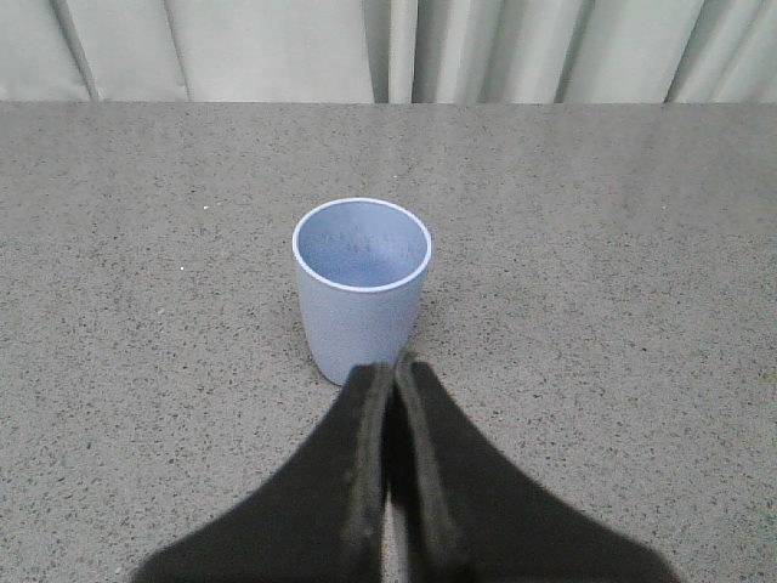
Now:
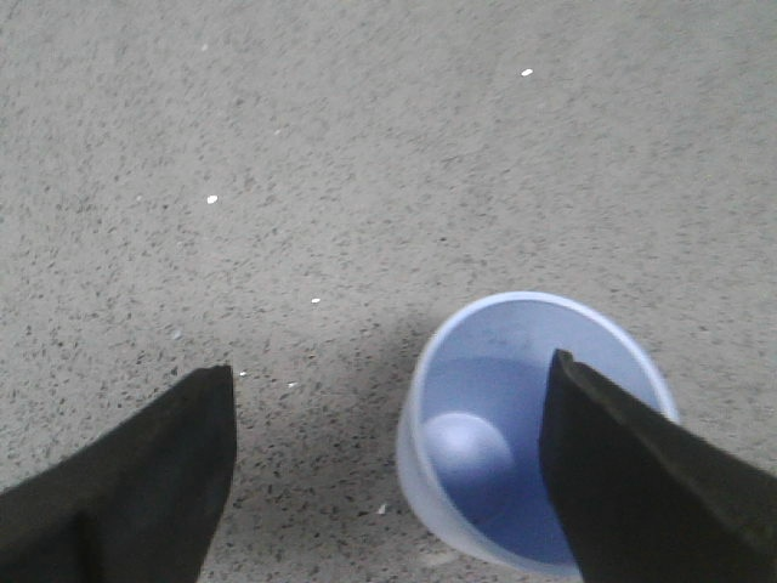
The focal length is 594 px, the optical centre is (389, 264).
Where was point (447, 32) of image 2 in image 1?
[325, 143]
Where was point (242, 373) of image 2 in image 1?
[206, 327]
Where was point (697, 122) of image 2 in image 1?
[492, 170]
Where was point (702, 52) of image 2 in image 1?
[491, 136]
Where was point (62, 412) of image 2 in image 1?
[89, 358]
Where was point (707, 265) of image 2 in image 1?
[506, 240]
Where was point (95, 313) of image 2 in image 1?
[106, 307]
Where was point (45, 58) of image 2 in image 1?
[61, 184]
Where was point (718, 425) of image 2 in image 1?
[521, 317]
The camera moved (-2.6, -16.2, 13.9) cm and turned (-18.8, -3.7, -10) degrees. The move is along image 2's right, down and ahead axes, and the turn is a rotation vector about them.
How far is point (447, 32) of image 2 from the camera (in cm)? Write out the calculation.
Match in image 1: (325, 143)
Lens distortion: small
Without the rotation = (325, 143) rotated by (18.8, 3.7, 10) degrees = (401, -89)
Parallax in y = -89 - 32 = -121 px
Pixels from centre = -89 - 264 = -353 px
Depth = (focal length * move down - pixels from centre * move ahead) / parallax = (594 * (-16.2) - (-353) * 13.9) / (-121) = (-9622.8 - (-4906.7)) / (-121) = -4716.1 / (-121) = 39.0 cm
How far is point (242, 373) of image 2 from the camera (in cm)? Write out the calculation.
Match in image 1: (206, 327)
Lens distortion: small
Without the rotation = (206, 327) rotated by (18.8, 3.7, 10) degrees = (252, 101)
Parallax in y = 101 - 373 = -272 px
Pixels from centre = 101 - 264 = -163 px
Depth = (focal length * move down - pixels from centre * move ahead) / parallax = (594 * (-16.2) - (-163) * 13.9) / (-272) = (-9622.8 - (-2265.7)) / (-272) = -7357.1 / (-272) = 27.0 cm
